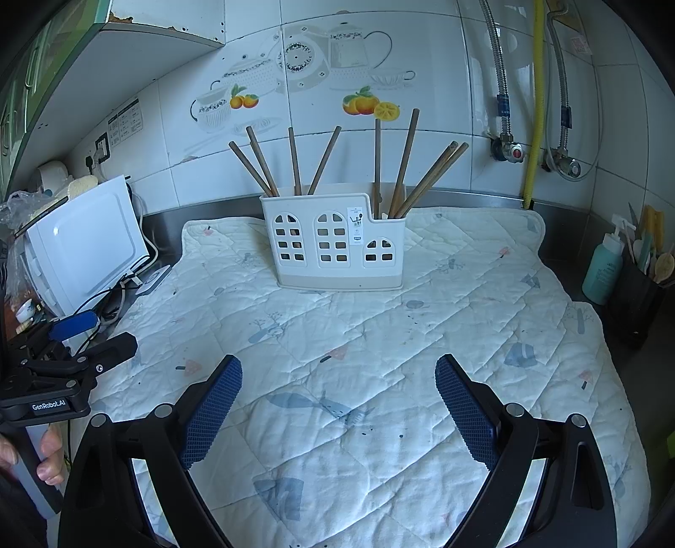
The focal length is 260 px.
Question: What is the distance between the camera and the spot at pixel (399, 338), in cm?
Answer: approx. 28.9 centimetres

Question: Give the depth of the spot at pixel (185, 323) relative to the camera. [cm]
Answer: approx. 34.1 centimetres

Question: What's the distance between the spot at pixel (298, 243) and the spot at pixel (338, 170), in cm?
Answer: approx. 19.5 centimetres

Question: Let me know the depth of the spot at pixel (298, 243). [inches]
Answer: approx. 13.9 inches

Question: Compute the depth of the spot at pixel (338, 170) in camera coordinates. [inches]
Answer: approx. 17.8 inches

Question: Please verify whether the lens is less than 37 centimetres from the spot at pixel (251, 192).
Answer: no

